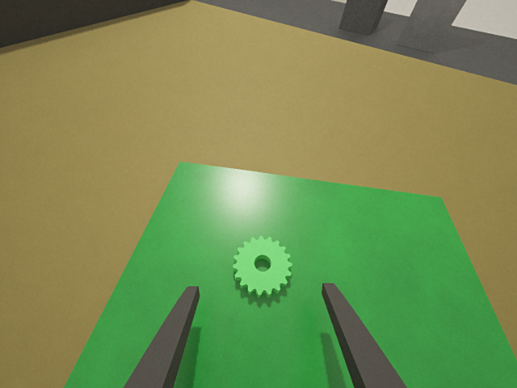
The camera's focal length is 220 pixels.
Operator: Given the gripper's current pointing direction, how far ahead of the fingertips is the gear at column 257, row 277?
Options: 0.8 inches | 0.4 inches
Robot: 0.8 inches
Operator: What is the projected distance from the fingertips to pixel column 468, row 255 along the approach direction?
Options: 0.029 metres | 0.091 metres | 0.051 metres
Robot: 0.051 metres
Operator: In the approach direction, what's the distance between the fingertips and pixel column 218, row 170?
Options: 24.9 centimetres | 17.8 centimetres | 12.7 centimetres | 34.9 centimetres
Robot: 12.7 centimetres
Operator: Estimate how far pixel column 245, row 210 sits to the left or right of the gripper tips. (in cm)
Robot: Left 1.4 centimetres.
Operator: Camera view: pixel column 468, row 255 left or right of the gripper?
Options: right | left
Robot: right
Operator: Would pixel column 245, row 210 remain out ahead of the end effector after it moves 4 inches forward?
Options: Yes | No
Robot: No
